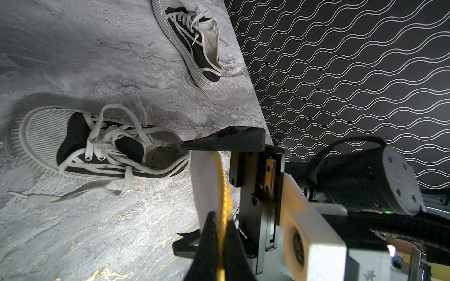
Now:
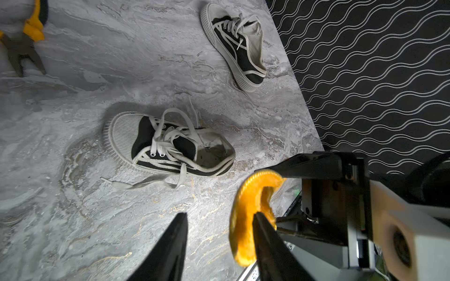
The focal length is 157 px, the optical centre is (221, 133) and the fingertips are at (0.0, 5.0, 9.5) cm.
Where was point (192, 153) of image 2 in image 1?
[140, 154]
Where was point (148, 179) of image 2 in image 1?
[84, 187]
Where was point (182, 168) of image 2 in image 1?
[127, 172]
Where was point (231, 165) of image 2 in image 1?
[186, 164]
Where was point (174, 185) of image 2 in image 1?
[118, 191]
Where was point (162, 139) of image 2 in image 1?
[100, 140]
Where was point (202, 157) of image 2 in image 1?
[153, 157]
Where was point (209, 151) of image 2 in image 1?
[161, 151]
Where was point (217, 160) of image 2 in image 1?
[170, 160]
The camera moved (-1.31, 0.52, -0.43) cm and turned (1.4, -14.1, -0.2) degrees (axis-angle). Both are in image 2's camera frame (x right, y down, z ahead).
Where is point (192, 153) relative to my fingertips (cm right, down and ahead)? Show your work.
Match in image 1: (140, 154)
Lens distortion: small
Corrected for the turn = (140, 154) rotated by (-1.4, 14.1, 0.2) degrees = (184, 156)
Shift in x = 184 - 192 = -8 px, too small to triangulate
Estimated depth ≈ 26.5 cm
Right of the camera ≈ -4.9 cm
Down from the camera ≈ 3.1 cm
From the fingertips = (right, down, depth) - fingertips = (-4.9, 3.1, 26.5) - (0.0, 5.0, 9.5) = (-4.9, -1.9, 17.0) cm
Between the fingers? no
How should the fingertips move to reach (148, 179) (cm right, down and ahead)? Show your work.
Match in image 1: (84, 187)
Lens distortion: small
Corrected for the turn = (84, 187) rotated by (-1.4, 14.1, 0.2) degrees = (140, 182)
Shift in x = 140 - 148 = -8 px, too small to triangulate
Estimated depth ≈ 29.4 cm
Right of the camera ≈ -13.6 cm
Down from the camera ≈ 8.1 cm
From the fingertips = (right, down, depth) - fingertips = (-13.6, 8.1, 29.4) - (0.0, 5.0, 9.5) = (-13.6, 3.1, 19.9) cm
Between the fingers? no
